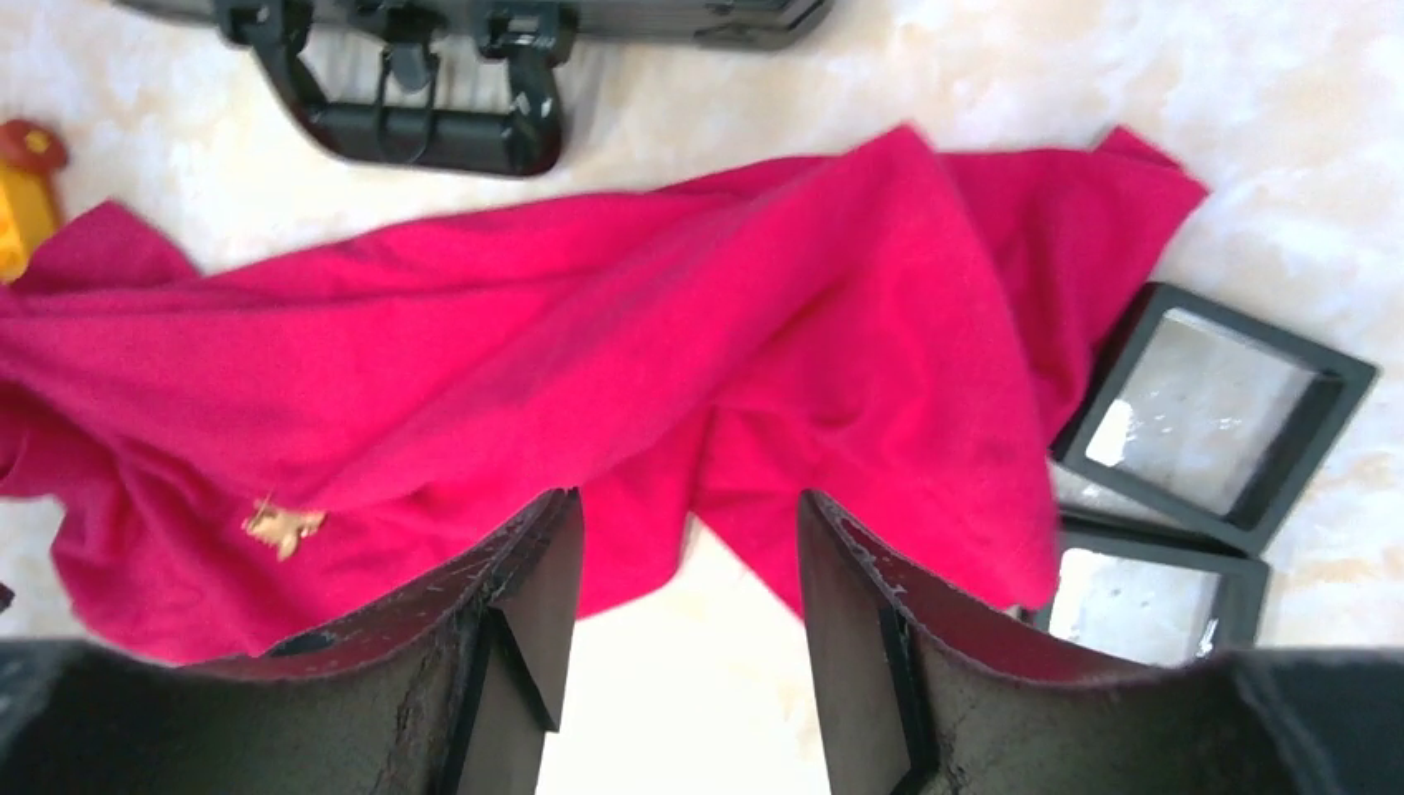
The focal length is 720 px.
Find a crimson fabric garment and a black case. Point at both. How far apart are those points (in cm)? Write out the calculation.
Crimson fabric garment: at (782, 327), depth ≈ 26.5 cm
Black case: at (431, 136), depth ≈ 29.5 cm
Gap across the image ≈ 16.4 cm
Depth gap = 29.5 - 26.5 = 3.0 cm
Distance = √(gap across the image² + depth gap²) = √(16.4² + 3.0²) = 16.7 cm
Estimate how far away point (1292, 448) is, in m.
0.235
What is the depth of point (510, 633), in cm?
9.5
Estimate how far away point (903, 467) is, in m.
0.258
